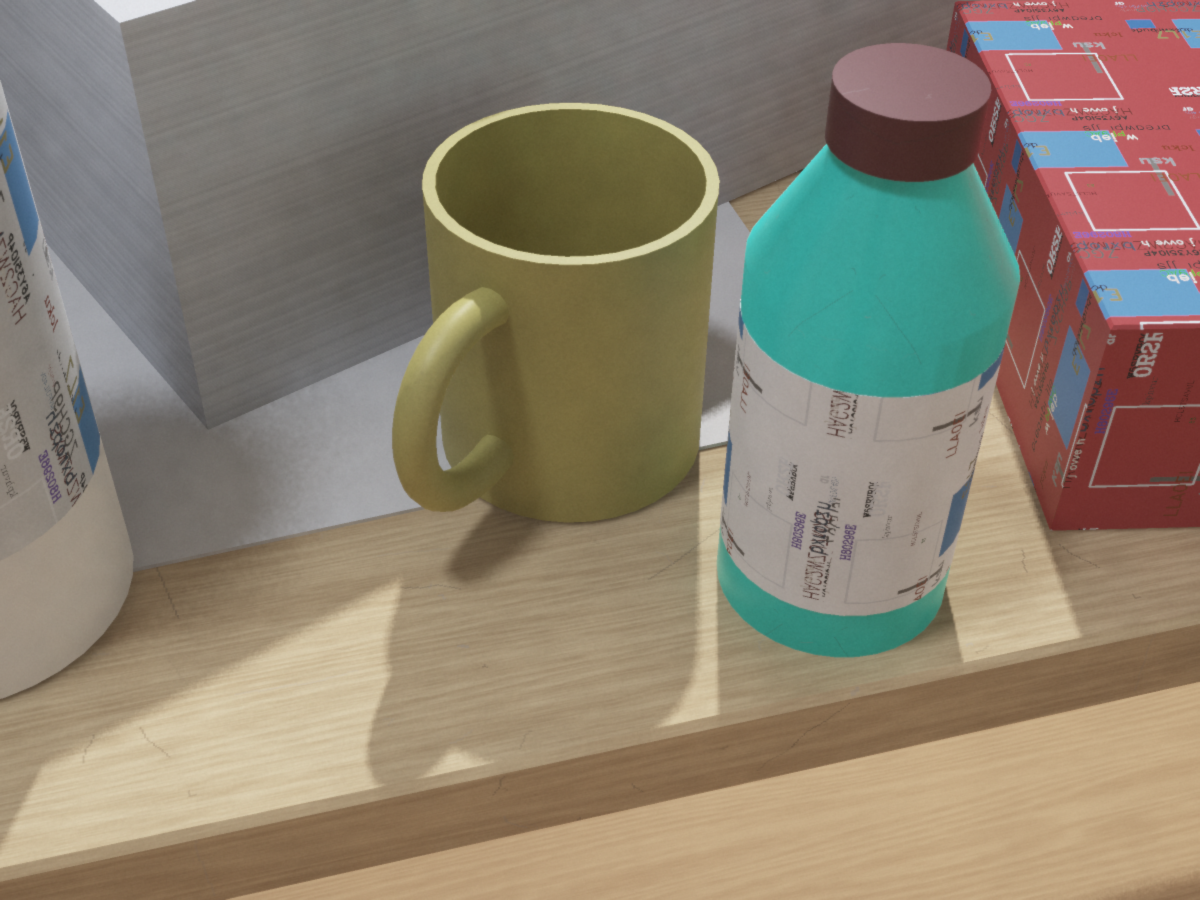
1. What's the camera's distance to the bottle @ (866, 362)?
~30.0 cm
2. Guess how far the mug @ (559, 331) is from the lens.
~34.9 cm
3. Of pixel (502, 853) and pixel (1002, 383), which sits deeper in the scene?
pixel (502, 853)
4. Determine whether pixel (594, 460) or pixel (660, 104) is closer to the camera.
pixel (594, 460)
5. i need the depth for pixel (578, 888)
~111.4 cm
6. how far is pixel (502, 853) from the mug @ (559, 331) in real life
~85.5 cm
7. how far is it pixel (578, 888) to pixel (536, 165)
~82.0 cm
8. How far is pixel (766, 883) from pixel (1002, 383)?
~76.9 cm
